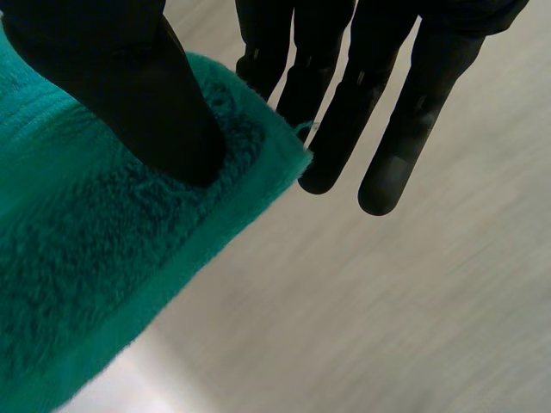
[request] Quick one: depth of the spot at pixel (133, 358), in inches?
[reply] 20
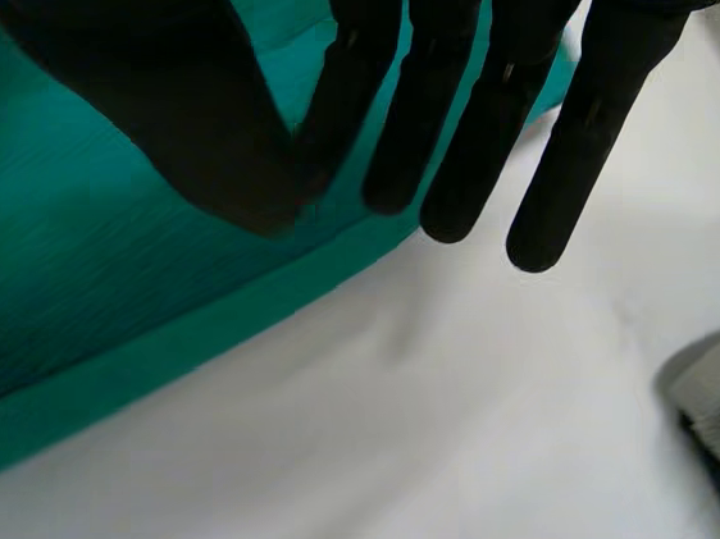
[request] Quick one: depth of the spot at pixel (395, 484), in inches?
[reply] 8
